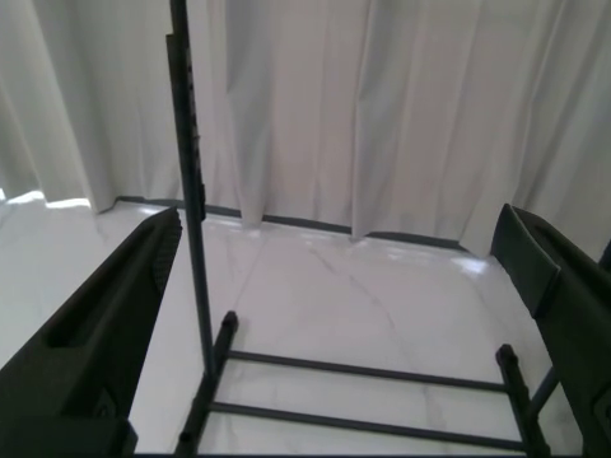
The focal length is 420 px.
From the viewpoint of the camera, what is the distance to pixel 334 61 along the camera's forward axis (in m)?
1.23

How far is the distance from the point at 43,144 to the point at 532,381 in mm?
1653

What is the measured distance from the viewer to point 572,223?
4.398 ft

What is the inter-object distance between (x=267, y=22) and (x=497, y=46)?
0.65m

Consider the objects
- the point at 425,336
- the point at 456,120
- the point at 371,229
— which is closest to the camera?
the point at 425,336

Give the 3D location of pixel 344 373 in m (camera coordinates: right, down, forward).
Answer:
(0.096, 0.353, 1.004)

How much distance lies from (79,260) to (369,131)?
990 mm

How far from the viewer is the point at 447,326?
1159 millimetres

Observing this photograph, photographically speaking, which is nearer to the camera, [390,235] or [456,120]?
[456,120]

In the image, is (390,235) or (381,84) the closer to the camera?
(381,84)

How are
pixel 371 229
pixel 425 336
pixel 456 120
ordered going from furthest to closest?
pixel 371 229, pixel 456 120, pixel 425 336

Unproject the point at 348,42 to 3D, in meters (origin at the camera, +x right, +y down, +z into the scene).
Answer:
(0.125, -0.541, 1.199)

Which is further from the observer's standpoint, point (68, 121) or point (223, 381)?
point (68, 121)

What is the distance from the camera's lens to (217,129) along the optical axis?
137.7cm

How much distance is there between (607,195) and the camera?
1280 mm

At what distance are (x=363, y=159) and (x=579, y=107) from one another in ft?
1.99

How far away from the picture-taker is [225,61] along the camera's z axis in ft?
4.03

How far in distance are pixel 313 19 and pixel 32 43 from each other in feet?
2.75

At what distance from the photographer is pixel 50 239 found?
1.35 m

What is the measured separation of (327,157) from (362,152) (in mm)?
124

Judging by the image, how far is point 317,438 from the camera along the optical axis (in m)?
0.87

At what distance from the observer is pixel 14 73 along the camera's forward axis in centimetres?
127.7

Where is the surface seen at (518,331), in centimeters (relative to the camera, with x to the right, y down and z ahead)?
(60.5, 29.1, 116.3)
